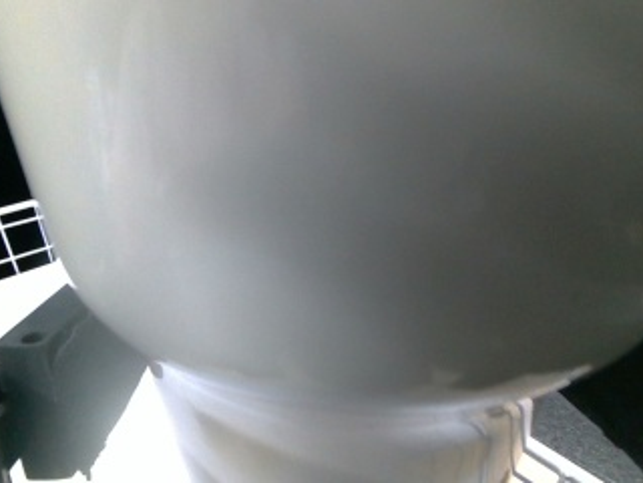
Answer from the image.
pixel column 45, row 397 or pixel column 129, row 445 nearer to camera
Pixel column 45, row 397.
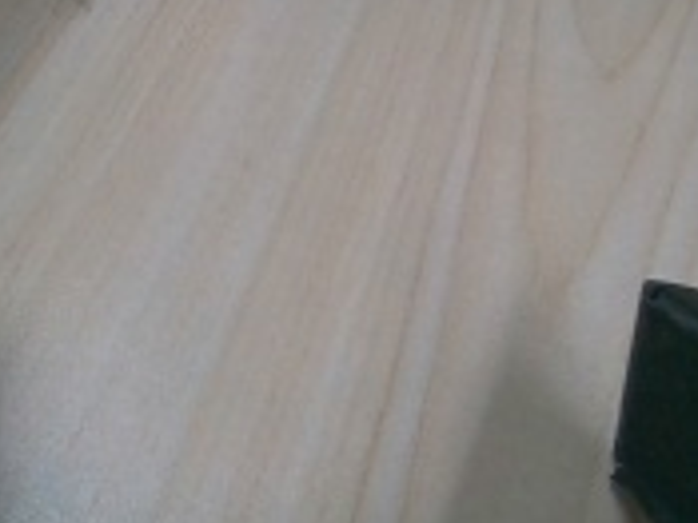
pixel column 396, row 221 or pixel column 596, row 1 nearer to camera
Pixel column 396, row 221.
